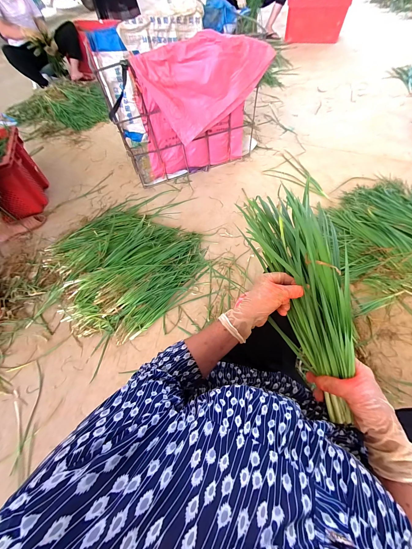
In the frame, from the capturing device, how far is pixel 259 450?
0.646 feet

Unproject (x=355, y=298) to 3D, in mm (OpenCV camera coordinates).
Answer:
(655, 110, 921)

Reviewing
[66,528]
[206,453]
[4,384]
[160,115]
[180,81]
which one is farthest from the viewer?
[160,115]

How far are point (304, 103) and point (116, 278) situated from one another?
2.063 meters

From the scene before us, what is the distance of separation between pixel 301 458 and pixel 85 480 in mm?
201

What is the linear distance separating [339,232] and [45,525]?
1.247m

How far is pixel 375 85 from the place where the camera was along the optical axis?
1847 mm

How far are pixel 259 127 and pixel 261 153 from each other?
34.3 centimetres

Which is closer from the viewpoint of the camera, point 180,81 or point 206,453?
point 206,453

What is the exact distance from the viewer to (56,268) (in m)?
1.039

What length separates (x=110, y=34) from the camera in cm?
112.7

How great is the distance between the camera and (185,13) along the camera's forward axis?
119.5cm

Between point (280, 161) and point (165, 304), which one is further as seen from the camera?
point (280, 161)

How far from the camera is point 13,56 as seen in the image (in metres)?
1.760

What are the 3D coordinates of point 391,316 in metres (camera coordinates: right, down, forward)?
(0.779, 0.181, 0.876)

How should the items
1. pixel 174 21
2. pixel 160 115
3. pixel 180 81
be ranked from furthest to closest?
pixel 174 21
pixel 160 115
pixel 180 81

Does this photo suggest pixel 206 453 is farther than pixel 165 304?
No

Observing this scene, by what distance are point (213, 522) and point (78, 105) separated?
8.203ft

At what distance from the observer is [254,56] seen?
0.996 m

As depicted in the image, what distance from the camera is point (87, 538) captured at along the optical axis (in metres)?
0.121

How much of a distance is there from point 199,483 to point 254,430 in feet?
0.265

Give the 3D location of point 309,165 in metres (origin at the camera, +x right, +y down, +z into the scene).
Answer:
(0.678, -0.711, 1.403)

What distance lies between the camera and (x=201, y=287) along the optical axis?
0.999 m
